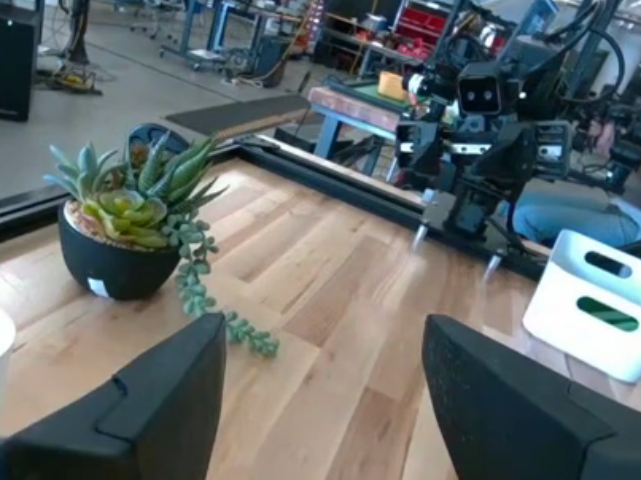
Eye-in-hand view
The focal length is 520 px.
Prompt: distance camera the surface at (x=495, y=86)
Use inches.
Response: 21.9 in from the camera.

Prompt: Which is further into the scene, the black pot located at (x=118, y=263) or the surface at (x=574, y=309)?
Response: The surface at (x=574, y=309).

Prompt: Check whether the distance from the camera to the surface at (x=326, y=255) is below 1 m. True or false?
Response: true

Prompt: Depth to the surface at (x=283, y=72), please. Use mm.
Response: Estimated at 5147 mm.

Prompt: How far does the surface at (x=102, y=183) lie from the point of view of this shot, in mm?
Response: 393 mm from the camera.

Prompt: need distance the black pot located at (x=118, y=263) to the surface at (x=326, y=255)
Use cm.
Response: 27.9 cm or so.

